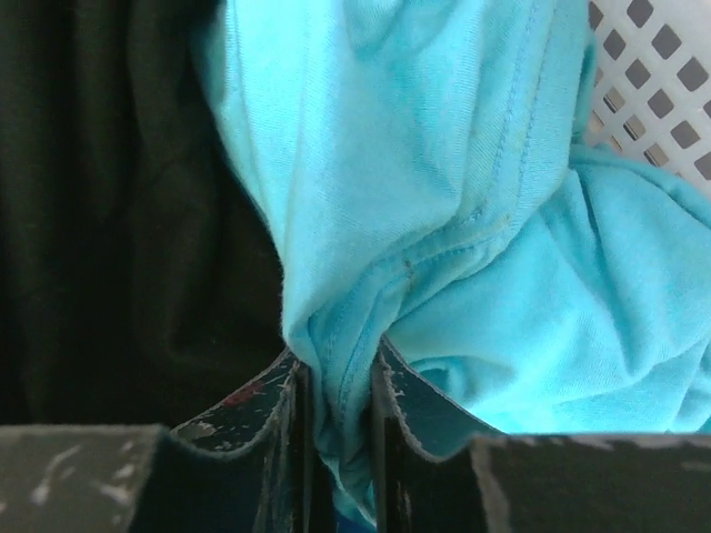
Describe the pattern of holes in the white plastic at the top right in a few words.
grid of diamond-shaped holes
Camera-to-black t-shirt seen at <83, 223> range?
That's 143 mm.
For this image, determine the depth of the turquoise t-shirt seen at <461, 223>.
Somewhere near 126 mm.
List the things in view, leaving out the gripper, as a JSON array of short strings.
["turquoise fabric garment", "black fabric", "white perforated plastic"]
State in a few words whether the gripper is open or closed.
mostly closed, pinching fabric
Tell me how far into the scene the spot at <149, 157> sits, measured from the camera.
The depth is 141 mm.
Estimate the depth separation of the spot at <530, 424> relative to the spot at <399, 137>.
34 mm farther.
